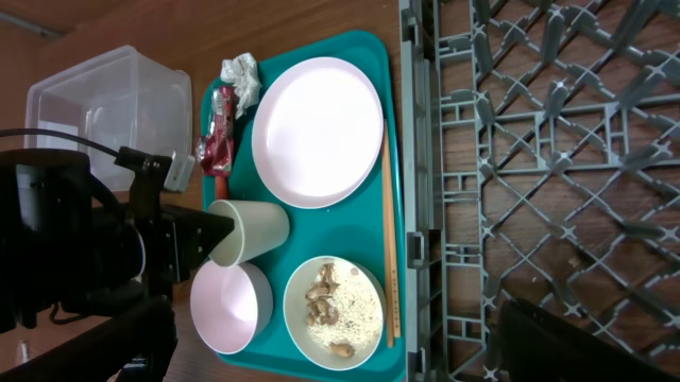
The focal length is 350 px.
left or right for the plate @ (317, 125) Answer: Left
Tell me the sideways offset of the bowl @ (232, 300) relative to the end effector. Answer: 0.154 metres to the left
How far in front of the end effector tip, along its axis, is the teal tray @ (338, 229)? Answer: 0.293 metres
What's the depth of the bowl @ (232, 300) in this frame? Answer: 0.497 metres
Along the approach direction, how far must the gripper still advance to reach the plate? Answer: 0.366 metres
